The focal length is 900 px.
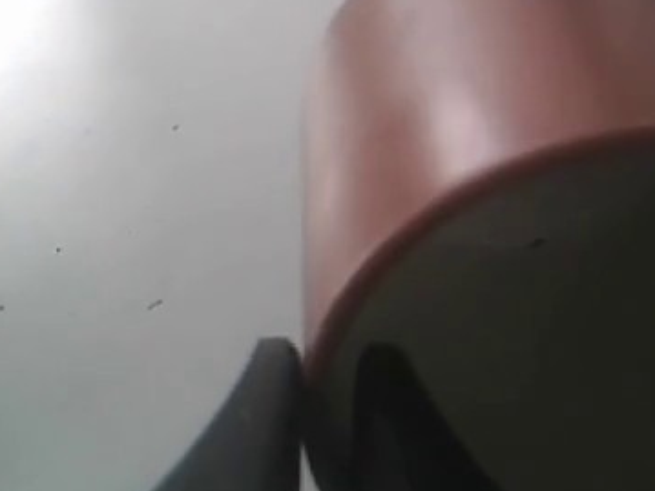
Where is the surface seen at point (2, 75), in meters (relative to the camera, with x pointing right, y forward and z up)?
(-0.205, 0.563, 0.107)

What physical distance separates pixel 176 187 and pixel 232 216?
0.132ft

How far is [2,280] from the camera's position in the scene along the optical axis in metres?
0.441

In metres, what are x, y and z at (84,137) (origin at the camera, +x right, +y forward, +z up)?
(-0.140, 0.517, 0.062)

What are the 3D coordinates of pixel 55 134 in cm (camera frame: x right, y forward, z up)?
(-15.8, 52.0, 6.5)

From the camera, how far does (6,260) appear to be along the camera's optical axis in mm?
451

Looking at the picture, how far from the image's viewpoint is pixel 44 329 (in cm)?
41.8

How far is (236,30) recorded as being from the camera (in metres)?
0.593

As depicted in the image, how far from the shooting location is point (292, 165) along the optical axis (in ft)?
1.617

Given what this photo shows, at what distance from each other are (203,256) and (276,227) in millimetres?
40

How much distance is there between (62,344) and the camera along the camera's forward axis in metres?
0.412

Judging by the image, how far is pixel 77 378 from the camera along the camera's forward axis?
0.399 meters

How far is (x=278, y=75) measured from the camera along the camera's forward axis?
1.819 feet

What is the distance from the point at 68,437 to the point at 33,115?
0.230 m

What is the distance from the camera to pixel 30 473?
367 millimetres

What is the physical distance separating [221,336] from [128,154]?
0.146 m
